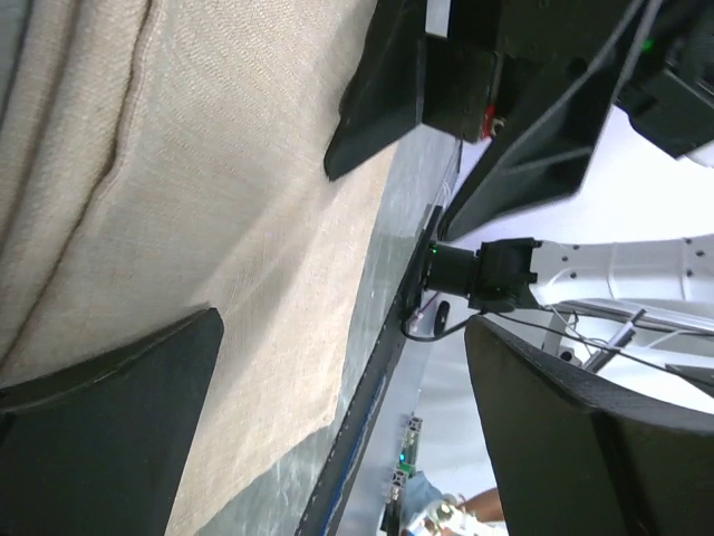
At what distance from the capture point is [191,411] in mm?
129

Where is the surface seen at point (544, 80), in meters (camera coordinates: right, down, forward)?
(0.073, -0.074, 0.168)

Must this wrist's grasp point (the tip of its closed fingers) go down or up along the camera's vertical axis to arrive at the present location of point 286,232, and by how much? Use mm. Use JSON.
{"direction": "up", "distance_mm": 35}

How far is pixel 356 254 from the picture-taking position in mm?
302

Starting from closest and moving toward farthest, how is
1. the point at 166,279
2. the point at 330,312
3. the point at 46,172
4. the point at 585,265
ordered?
the point at 46,172 < the point at 166,279 < the point at 330,312 < the point at 585,265

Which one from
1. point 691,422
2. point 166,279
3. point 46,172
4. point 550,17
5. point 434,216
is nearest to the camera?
point 691,422

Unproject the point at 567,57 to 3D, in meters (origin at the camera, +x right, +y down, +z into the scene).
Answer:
(0.080, -0.080, 0.163)

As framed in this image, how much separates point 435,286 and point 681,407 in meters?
0.500

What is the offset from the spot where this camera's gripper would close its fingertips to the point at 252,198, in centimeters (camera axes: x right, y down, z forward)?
(-3.3, -4.5, 1.8)

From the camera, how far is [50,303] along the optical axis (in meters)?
0.097

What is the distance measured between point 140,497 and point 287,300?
123 millimetres

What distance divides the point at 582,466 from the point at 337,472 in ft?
1.157

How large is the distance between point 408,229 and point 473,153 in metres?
0.370

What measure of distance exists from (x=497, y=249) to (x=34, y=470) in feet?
1.724

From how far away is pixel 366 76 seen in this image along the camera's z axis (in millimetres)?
213

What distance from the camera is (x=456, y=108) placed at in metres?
0.240

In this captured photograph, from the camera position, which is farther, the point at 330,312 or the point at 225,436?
the point at 330,312

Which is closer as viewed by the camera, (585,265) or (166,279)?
(166,279)

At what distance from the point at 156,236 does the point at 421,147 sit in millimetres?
369

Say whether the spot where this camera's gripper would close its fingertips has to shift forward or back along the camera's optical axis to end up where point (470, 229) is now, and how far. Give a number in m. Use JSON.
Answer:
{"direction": "forward", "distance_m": 0.040}

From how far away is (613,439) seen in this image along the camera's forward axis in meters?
0.063

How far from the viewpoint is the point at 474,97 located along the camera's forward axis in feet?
0.750

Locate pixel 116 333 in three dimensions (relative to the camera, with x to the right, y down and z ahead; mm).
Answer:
(-64, 17, 117)

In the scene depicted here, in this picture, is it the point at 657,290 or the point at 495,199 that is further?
the point at 657,290

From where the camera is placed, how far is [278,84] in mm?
168

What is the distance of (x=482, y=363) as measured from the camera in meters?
0.128

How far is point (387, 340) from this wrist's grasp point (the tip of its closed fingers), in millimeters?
336
